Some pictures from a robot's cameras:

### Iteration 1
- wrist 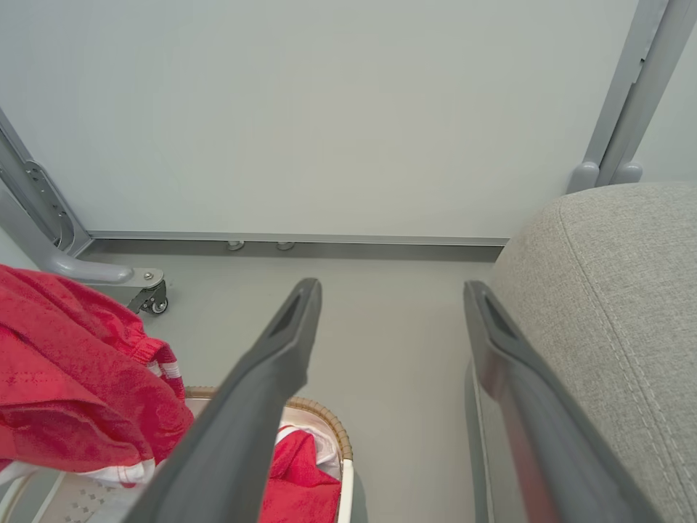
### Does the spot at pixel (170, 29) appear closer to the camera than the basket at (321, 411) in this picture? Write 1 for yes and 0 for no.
0

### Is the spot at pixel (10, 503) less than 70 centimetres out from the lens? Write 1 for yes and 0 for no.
1


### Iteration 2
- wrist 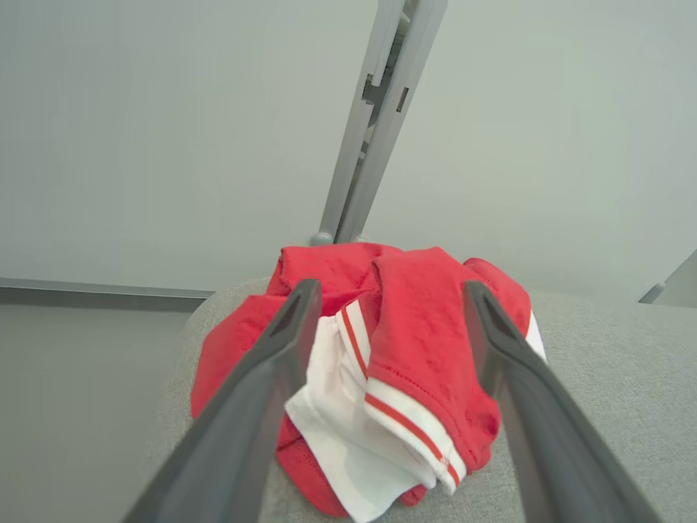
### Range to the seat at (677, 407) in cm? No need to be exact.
31 centimetres

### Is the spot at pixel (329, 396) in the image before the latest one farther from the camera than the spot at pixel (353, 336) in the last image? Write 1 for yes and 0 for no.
1

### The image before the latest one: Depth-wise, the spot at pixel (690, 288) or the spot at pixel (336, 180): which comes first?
The spot at pixel (690, 288)

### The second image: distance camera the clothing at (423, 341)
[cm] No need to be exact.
16 centimetres

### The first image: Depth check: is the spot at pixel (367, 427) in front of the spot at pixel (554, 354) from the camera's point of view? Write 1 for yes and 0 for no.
0

